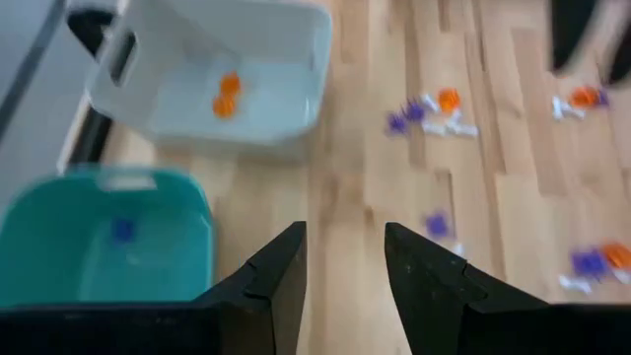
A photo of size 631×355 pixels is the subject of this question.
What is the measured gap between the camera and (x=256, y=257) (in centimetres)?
7.7

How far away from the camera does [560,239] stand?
301mm

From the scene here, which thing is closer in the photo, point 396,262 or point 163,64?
point 396,262

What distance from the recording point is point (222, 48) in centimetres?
35.9

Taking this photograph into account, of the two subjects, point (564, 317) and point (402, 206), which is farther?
point (402, 206)

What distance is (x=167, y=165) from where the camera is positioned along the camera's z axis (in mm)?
325

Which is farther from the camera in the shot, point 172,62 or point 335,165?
point 172,62

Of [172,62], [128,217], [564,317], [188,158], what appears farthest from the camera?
[172,62]

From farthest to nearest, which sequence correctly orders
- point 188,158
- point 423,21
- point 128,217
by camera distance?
1. point 423,21
2. point 188,158
3. point 128,217

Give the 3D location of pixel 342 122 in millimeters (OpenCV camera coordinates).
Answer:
(26, -62, 344)

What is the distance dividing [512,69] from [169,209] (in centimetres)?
40.3

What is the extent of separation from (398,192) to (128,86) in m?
0.28

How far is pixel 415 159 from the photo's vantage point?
0.33 metres

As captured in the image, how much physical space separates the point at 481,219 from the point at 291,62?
0.26 metres

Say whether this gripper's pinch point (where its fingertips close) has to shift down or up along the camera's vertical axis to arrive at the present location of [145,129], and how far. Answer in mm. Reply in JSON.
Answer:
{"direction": "up", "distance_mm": 65}

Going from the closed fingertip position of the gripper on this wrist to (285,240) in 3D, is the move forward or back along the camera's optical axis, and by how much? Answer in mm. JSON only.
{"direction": "back", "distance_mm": 20}

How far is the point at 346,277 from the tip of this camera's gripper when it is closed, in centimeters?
19.3

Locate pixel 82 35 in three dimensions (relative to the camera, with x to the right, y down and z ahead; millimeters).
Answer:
(-275, -168, 368)

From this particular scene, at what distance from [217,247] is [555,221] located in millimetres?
323

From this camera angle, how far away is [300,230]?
0.10 m

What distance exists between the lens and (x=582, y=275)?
287 millimetres

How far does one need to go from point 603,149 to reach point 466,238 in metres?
0.18

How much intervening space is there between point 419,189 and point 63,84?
165.0cm

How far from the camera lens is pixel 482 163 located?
328mm

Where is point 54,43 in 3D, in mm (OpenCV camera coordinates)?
(-1202, -623, 1441)

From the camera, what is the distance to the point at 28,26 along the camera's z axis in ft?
4.83

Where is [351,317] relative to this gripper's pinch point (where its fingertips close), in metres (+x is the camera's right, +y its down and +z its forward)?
(0.019, 0.100, 0.168)
